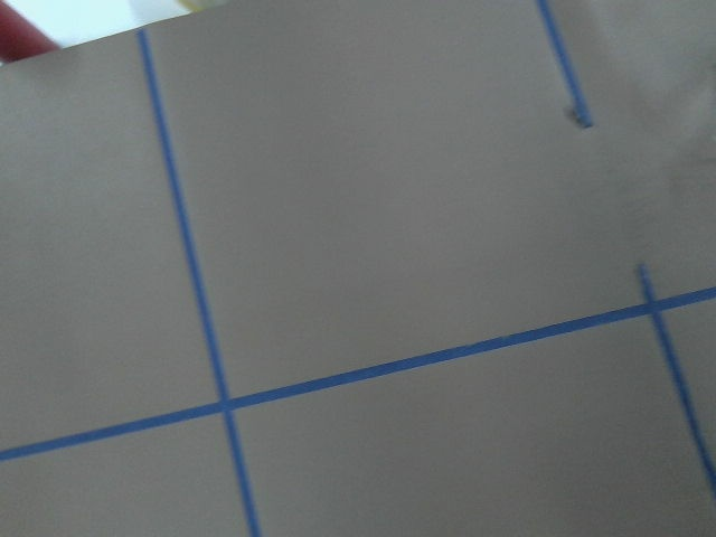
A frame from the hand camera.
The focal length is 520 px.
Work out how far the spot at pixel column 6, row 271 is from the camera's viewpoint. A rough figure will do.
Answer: 514mm or so.
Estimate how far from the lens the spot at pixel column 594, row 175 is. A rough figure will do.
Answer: I'd estimate 486mm.
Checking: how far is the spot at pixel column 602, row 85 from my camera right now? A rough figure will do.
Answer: It's 497mm away.
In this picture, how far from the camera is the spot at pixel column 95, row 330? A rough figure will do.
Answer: Looks like 499mm.
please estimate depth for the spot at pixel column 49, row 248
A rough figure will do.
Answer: 514mm, roughly.
